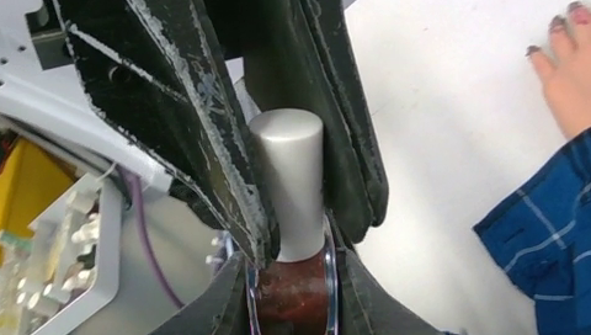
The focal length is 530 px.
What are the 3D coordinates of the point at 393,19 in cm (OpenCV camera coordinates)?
(11.5, -17.2, 62.8)

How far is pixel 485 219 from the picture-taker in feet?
1.290

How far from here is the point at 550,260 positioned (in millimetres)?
351

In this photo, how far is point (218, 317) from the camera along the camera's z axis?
92 millimetres

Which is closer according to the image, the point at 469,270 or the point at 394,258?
the point at 469,270

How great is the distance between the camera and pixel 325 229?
0.122 m

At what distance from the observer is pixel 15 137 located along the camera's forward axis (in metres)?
3.056

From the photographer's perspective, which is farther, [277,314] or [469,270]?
[469,270]

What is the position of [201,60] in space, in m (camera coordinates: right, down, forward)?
(-0.018, -0.020, 0.102)

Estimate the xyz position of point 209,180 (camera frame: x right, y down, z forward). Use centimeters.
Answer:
(-1.8, 0.3, 11.2)

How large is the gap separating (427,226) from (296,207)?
1.140 feet

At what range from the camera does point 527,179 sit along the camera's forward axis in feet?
1.320

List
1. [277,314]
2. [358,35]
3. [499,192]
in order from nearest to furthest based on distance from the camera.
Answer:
[277,314] → [499,192] → [358,35]

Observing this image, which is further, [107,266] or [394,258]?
[107,266]

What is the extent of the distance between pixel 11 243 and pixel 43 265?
90mm

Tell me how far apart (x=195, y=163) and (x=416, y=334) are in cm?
6.1

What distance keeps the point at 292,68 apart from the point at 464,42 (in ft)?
1.490

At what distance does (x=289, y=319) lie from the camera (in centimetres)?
11.5

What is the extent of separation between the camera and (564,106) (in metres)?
0.373

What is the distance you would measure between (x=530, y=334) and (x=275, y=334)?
0.926 ft

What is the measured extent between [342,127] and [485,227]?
31.7cm

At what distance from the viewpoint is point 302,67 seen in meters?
0.115

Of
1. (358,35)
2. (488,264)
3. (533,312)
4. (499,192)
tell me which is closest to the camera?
(533,312)
